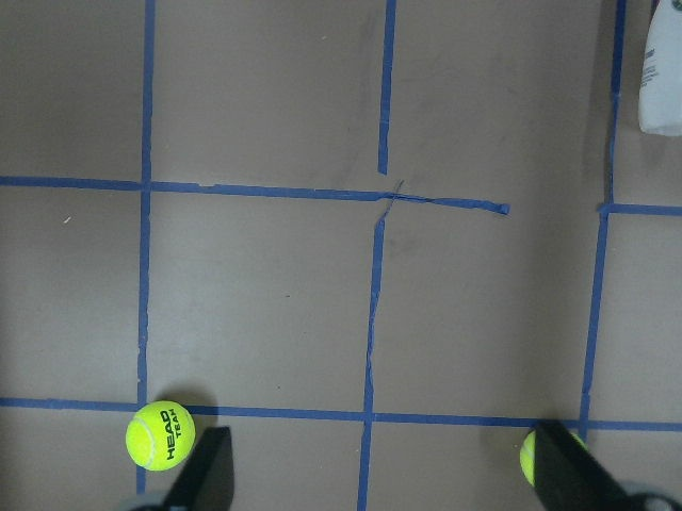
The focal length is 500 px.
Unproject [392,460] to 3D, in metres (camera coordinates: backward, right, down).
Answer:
(-0.539, 0.055, 0.222)

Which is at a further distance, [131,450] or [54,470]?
[54,470]

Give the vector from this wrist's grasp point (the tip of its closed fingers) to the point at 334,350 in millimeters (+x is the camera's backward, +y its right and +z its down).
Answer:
(-368, -21, 42)

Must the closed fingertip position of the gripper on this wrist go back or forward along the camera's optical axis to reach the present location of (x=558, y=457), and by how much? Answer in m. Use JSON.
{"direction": "back", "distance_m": 0.032}

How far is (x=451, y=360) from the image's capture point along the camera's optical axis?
53.1 cm

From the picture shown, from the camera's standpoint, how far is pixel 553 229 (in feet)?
1.711

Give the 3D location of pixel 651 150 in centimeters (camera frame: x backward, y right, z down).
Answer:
(-51.7, 32.5, -11.2)

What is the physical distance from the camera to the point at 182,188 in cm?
51.2

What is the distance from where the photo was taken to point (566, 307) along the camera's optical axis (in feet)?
1.733

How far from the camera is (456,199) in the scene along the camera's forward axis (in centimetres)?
51.7

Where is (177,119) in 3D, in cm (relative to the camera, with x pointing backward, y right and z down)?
(-50.6, -16.9, -14.1)

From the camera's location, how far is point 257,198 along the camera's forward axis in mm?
514

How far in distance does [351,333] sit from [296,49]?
0.981ft

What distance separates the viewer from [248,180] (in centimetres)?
51.2

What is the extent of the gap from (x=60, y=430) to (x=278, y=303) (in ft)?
0.899

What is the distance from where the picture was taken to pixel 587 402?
1.764 feet

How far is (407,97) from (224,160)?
19.9 centimetres

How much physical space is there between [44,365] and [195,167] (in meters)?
0.266

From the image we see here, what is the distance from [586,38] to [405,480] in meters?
0.505

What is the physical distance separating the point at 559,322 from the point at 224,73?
0.437 m

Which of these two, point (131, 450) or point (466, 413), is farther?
point (466, 413)

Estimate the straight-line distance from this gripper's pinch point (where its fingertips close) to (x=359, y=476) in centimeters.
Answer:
42.2

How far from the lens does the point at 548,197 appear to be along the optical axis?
1.701 ft

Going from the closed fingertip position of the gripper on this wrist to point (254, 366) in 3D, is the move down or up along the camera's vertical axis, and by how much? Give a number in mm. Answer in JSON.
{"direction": "down", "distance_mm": 59}

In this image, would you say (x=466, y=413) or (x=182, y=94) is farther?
(x=466, y=413)
